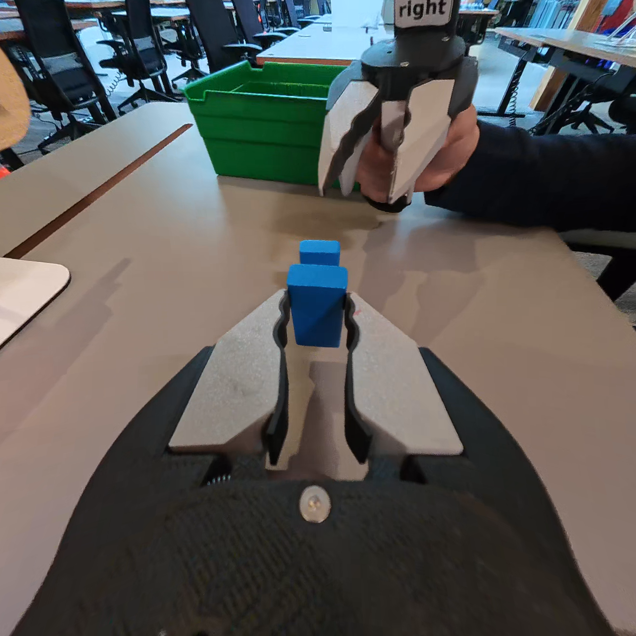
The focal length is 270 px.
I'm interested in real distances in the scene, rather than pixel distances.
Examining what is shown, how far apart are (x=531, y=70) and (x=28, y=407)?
21.382ft

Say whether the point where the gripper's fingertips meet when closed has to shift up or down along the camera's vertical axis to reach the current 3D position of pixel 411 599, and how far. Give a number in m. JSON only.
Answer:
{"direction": "down", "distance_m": 0.056}

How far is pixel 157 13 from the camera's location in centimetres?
298.6

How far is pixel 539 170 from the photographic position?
0.922 feet

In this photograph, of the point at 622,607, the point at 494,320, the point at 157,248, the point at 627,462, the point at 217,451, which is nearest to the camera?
the point at 217,451

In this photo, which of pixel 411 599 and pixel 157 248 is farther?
pixel 157 248

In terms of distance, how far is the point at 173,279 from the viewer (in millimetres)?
259

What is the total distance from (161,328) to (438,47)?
29.6 centimetres

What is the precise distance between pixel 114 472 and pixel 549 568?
85 millimetres

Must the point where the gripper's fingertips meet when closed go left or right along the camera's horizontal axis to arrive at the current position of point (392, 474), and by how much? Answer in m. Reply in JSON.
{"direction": "right", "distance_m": 0.017}

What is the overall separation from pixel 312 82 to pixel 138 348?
50.3 centimetres

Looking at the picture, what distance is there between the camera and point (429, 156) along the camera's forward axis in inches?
6.26

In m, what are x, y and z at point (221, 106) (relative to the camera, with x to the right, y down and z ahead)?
(-0.117, -0.257, 0.324)

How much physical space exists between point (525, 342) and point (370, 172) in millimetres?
196

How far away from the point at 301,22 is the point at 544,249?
457.4 cm

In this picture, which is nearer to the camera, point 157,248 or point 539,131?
point 157,248

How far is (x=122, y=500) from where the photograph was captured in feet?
0.176

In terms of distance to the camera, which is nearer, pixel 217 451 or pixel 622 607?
pixel 217 451

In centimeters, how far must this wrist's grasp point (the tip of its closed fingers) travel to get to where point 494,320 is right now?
17.2

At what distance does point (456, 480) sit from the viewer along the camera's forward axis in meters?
0.057

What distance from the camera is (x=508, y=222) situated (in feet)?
1.073

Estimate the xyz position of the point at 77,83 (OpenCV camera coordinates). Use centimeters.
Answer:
(-189.3, -184.3, 209.9)

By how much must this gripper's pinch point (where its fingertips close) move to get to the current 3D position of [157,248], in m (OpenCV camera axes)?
(-0.174, -0.060, 0.136)

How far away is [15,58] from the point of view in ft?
5.719

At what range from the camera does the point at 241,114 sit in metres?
0.327

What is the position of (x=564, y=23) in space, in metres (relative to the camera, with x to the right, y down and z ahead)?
(3.504, -4.182, 3.792)

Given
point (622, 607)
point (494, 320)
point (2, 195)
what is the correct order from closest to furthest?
point (622, 607) → point (494, 320) → point (2, 195)
